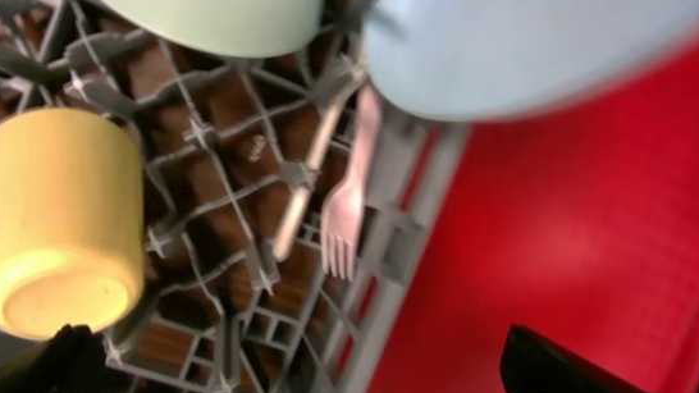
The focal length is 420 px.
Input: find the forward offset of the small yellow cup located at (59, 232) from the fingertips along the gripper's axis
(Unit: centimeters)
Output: 6.0 centimeters
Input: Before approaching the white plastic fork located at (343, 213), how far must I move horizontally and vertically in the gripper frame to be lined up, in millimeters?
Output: Right 24 millimeters, down 40 millimeters
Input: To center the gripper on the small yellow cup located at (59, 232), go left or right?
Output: Left
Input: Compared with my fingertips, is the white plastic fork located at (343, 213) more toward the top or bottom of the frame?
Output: Top
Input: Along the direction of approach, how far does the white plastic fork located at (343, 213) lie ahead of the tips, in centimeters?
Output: 14.3 centimeters
